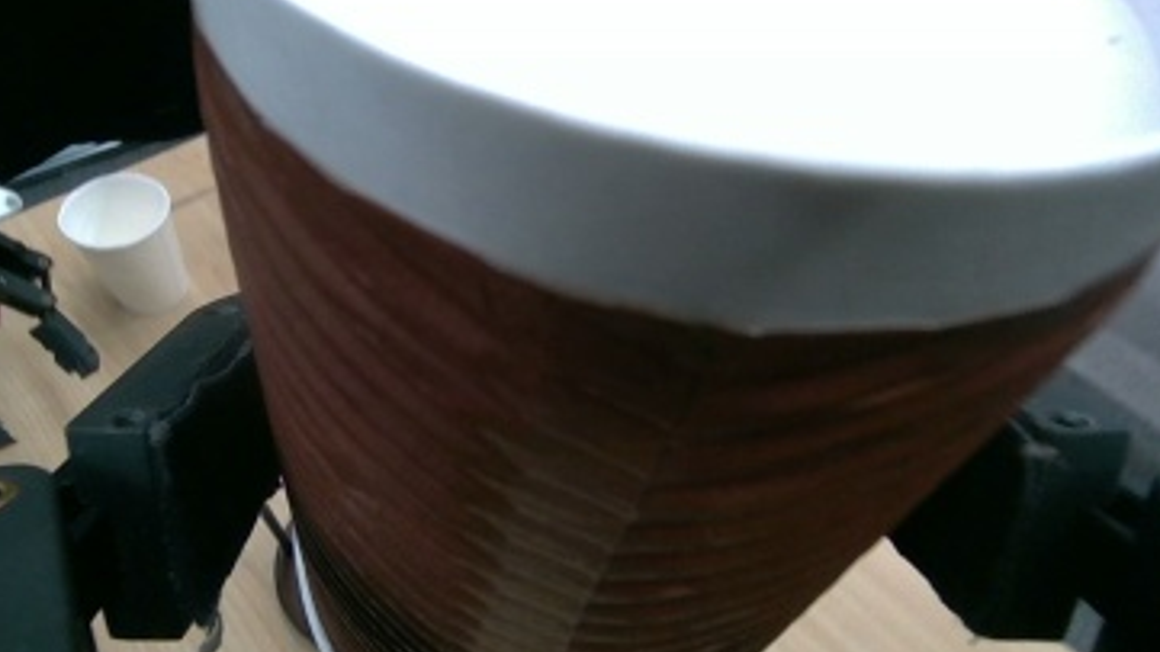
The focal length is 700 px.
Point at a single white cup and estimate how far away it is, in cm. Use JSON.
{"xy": [130, 242], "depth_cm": 47.4}
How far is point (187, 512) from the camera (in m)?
0.068
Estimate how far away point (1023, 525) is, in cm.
6.4
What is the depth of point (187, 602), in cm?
6.9
